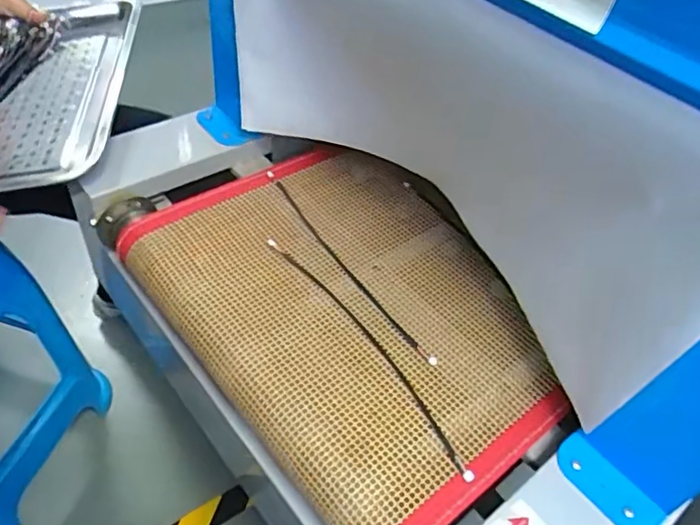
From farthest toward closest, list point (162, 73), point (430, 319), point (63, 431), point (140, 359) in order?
point (162, 73)
point (140, 359)
point (63, 431)
point (430, 319)

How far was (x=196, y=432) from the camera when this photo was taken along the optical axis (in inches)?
44.71

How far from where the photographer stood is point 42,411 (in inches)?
35.63

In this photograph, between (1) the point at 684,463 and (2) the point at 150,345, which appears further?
(2) the point at 150,345

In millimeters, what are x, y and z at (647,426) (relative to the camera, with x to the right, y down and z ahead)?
(197, 109, 380)

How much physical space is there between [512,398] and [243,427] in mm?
224

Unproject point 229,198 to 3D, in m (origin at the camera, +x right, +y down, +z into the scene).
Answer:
(-0.124, -0.066, 0.593)

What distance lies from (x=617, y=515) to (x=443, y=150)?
32.0 centimetres

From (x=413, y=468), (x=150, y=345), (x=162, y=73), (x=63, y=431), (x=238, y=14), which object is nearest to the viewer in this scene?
(x=413, y=468)

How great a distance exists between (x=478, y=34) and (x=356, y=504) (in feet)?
1.086

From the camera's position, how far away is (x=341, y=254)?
56.5cm

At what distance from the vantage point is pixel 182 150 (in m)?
0.631

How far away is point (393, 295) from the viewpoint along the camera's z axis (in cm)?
53.7

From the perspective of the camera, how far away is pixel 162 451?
3.709ft

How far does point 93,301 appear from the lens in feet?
3.676

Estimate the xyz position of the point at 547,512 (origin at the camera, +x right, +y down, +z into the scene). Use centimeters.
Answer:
(13.8, 17.5, 40.0)

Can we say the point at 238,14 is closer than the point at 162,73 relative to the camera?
Yes

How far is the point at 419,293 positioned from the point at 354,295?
0.202ft

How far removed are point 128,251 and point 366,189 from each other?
0.826 ft

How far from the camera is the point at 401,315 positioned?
0.519m

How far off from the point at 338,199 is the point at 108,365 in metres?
0.758

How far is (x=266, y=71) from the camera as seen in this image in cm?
59.1

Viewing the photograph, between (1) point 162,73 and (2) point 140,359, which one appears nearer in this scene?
(2) point 140,359
